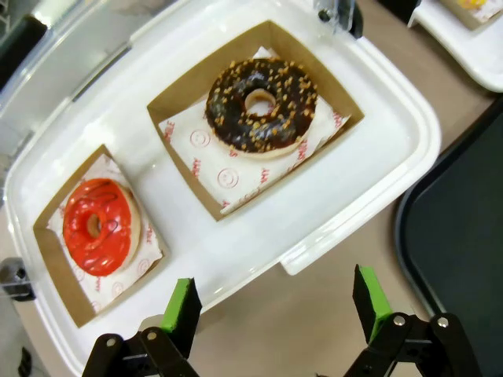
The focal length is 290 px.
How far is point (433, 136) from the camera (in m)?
0.202
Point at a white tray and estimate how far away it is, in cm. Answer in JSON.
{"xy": [301, 217], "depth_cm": 23.6}
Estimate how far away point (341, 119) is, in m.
0.229
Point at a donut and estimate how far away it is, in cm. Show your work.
Pixel: (278, 82)
Edge pixels: (208, 96), (313, 118)
Size in pixels = √((313 - 208)² + (118 - 96)²) = 107 px
Actual size ≈ 8.8 cm
Distance = focal length · actual size / size in pixels = 290 · 8.8 / 107 = 23.9 cm
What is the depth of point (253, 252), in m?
0.240
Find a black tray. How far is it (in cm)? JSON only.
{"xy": [449, 216], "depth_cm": 21.2}
